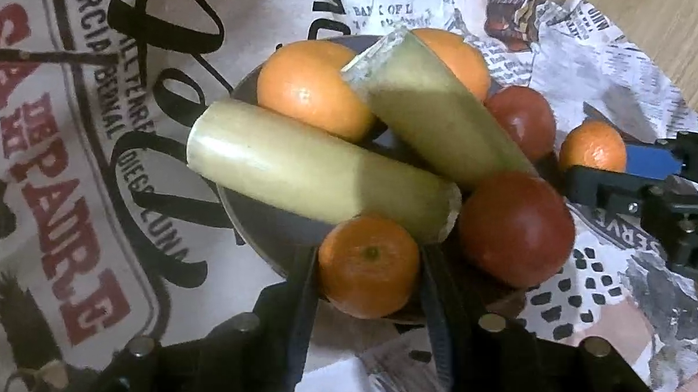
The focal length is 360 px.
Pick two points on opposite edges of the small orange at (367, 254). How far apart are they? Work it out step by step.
Real size: about 3.4 cm
Endpoints: (364, 215), (374, 318)
Size in the image = sqrt((374 - 364)^2 + (318 - 215)^2) = 103 px
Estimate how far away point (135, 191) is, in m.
0.155
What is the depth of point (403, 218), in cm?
14.0
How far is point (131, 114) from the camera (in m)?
0.170
